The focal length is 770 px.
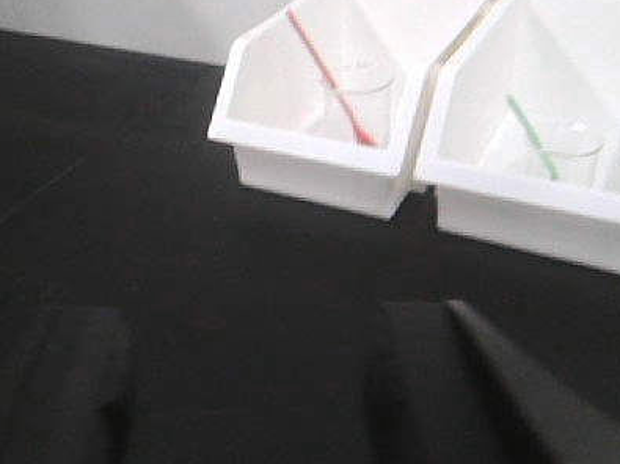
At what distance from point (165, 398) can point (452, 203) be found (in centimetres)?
22.8

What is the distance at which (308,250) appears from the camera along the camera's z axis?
21.25 inches

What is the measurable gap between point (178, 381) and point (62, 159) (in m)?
0.291

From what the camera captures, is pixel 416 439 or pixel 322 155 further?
pixel 322 155

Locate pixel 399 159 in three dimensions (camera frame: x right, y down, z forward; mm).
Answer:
(58, -48, 510)

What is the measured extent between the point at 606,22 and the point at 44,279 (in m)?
0.465

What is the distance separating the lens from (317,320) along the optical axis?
1.581 ft

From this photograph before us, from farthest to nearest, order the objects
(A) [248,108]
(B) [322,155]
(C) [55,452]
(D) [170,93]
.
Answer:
(D) [170,93], (A) [248,108], (B) [322,155], (C) [55,452]

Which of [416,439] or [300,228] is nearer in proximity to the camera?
[416,439]

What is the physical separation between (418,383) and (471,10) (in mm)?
562

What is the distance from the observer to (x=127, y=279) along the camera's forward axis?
51.8 centimetres

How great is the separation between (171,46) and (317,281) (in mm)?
418

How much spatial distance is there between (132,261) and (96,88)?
0.304 meters

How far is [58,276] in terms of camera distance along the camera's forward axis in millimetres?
523

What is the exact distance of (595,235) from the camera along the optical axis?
496 millimetres

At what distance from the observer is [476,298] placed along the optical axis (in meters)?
0.495

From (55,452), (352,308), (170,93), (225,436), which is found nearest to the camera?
(55,452)

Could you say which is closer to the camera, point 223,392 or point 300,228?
point 223,392

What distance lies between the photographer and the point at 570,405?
0.284 feet

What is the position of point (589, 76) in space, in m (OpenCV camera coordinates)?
(0.225, -0.127, 0.640)

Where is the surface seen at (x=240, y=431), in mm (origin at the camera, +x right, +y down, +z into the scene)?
(-36, 104, 415)

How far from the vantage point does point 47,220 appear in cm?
57.9

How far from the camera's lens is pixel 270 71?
1.950 feet
